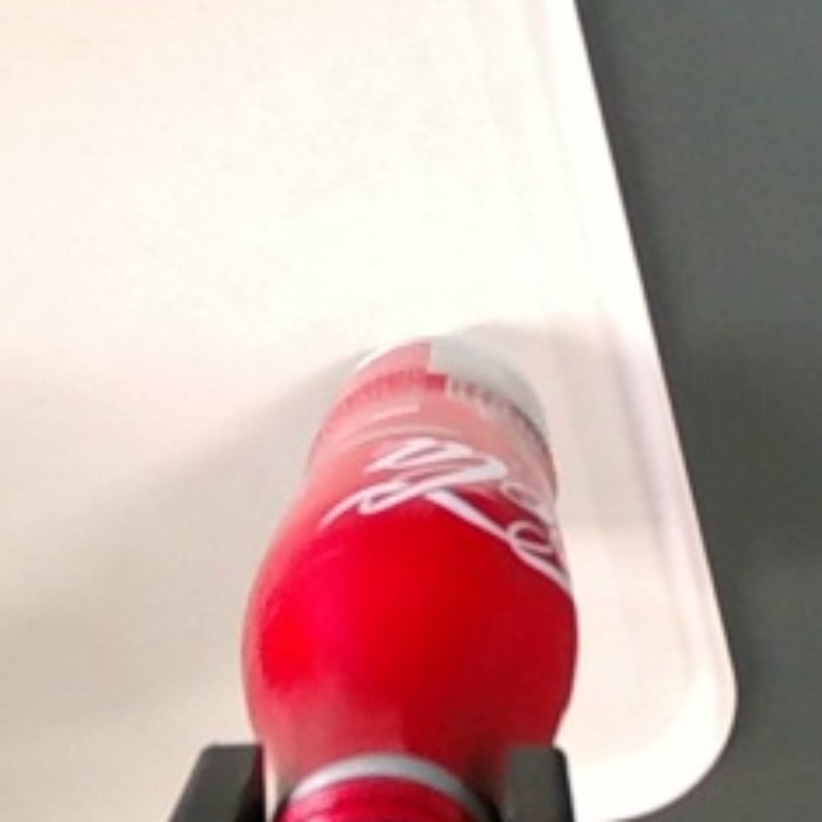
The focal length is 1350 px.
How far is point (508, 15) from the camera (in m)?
0.32
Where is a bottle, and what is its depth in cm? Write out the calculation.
Location: (407, 652)
Edge pixels: (253, 718), (557, 718)
Span in the image = 557 − 253 = 304 px
Physical span ≈ 4.1 cm
Depth = focal length × physical span ÷ span in the image = 1350 × 4.1 ÷ 304 = 18.2 cm
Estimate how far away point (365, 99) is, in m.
0.32
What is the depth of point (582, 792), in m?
0.36
